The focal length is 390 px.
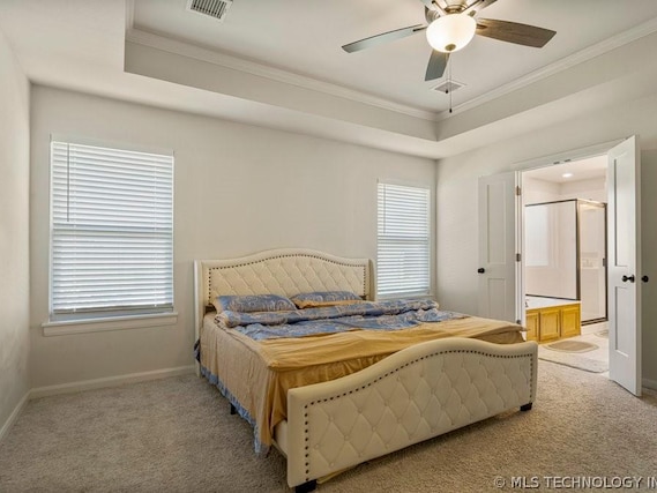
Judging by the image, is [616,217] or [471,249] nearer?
[616,217]

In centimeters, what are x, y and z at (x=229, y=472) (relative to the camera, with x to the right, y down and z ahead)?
(-53, 121, 210)

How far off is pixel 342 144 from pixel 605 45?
273 cm

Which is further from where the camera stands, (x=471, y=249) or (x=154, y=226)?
(x=471, y=249)

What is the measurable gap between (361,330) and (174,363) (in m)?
2.11

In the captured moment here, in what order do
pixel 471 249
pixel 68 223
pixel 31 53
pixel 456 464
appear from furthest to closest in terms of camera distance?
pixel 471 249, pixel 68 223, pixel 31 53, pixel 456 464

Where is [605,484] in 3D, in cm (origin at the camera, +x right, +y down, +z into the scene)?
(140, 120, 191)

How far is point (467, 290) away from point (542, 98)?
2502mm

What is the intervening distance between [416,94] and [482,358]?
2.86 meters

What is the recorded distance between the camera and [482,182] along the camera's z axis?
189 inches

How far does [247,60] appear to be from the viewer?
3.47 metres

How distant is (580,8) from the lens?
8.61 ft

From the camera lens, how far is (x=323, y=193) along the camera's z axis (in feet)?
15.3

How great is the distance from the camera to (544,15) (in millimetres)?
2705

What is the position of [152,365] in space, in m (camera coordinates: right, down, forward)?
(-1.62, 1.10, 3.67)

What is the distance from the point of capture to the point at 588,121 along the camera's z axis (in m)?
3.75

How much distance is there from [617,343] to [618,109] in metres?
2.16

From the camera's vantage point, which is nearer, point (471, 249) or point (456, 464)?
point (456, 464)

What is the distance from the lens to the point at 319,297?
3.98 meters

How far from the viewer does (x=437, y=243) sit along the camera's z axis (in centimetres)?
556

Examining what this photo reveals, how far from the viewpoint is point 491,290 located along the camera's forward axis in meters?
4.71

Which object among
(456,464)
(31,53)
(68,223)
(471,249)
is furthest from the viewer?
(471,249)

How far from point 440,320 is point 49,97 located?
3702mm
